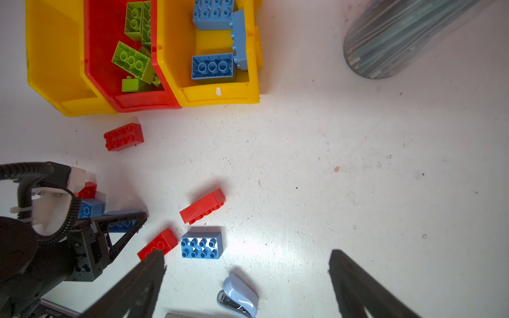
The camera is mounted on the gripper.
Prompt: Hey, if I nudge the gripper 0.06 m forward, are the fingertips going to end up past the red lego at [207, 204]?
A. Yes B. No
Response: B

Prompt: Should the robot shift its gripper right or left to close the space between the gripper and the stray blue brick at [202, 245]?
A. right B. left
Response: B

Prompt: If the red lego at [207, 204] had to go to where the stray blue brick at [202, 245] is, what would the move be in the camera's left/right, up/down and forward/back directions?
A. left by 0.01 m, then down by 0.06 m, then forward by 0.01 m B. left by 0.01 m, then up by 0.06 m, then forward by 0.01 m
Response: A

